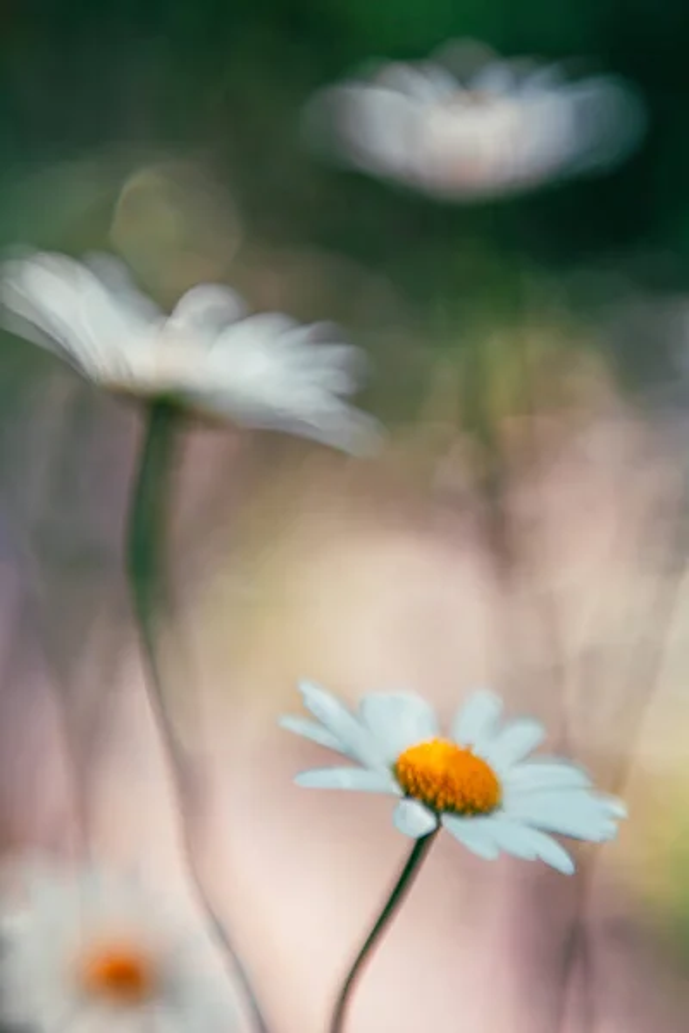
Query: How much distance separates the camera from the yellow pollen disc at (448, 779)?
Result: Looking through the camera, the yellow pollen disc at (448, 779) is about 25.0 centimetres away.
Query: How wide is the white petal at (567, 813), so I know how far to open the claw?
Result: The estimated width of the white petal at (567, 813) is 0.5 centimetres.
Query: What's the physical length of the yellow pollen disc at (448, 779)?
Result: From one end to the other, the yellow pollen disc at (448, 779) is roughly 1.4 centimetres.
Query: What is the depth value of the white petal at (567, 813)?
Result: In this image, the depth of the white petal at (567, 813) is roughly 24.8 centimetres.
